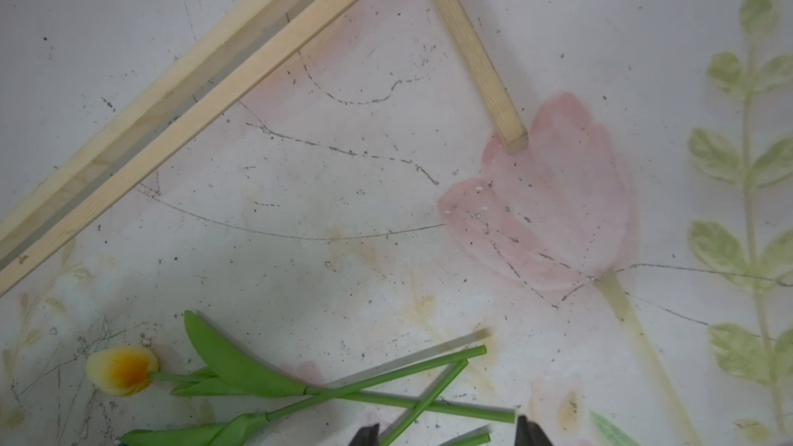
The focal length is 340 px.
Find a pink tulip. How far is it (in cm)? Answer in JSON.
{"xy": [538, 217], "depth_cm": 19.7}
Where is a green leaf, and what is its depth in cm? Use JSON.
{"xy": [717, 158], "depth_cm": 17.4}
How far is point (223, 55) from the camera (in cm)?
20.6
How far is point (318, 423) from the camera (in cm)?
23.6
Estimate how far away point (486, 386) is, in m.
0.206
